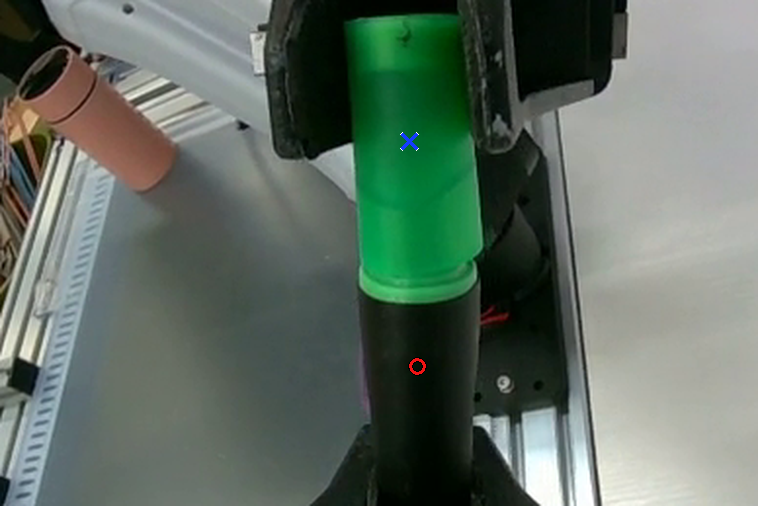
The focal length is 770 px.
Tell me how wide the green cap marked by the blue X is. 1.4cm
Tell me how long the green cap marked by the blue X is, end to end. 3.2cm
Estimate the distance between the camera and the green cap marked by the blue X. 8.4cm
